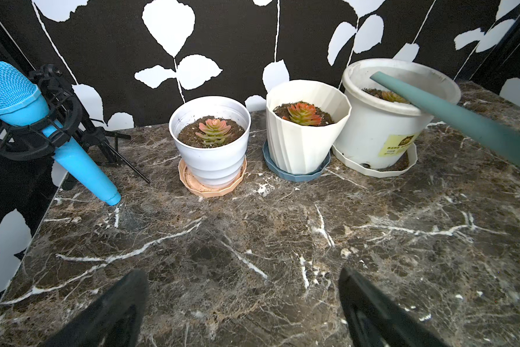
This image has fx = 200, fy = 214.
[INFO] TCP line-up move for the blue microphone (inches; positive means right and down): -9.4, -2.2
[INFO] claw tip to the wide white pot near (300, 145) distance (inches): 9.8
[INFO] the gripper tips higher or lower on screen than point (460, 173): lower
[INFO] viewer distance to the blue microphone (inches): 7.9
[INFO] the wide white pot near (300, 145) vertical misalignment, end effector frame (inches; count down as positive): 1.0
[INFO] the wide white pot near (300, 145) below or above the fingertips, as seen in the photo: above
